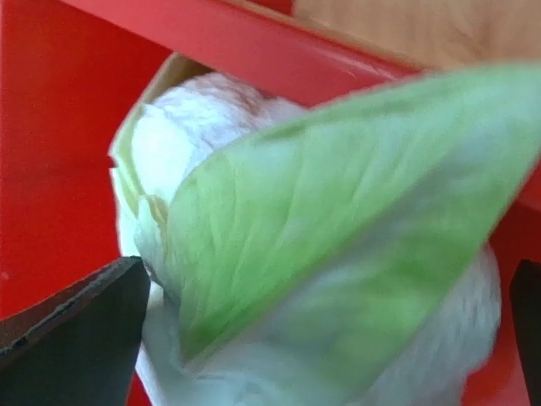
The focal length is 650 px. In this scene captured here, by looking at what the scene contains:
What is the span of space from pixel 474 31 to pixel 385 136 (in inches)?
3.80

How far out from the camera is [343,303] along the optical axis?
99 mm

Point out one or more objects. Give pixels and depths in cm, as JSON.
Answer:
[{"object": "white-green cauliflower", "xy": [317, 283], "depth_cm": 10.0}]

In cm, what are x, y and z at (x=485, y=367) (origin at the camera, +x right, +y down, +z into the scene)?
(6.5, 5.0, 19.1)

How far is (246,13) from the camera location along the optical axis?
125 millimetres

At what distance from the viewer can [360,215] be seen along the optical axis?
3.72 inches

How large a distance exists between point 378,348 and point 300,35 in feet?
0.18

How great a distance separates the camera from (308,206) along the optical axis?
0.10 meters

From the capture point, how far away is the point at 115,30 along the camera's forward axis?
8.16 inches

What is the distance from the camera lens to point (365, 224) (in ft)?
0.31

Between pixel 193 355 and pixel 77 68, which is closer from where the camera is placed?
pixel 193 355

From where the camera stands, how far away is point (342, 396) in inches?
4.08

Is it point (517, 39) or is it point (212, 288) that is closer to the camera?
point (212, 288)

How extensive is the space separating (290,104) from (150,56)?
106mm

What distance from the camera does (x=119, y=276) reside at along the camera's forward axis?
13.4cm

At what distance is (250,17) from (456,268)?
0.205 feet

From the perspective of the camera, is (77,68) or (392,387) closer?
(392,387)

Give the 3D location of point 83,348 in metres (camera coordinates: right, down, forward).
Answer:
(-0.032, 0.025, 0.115)
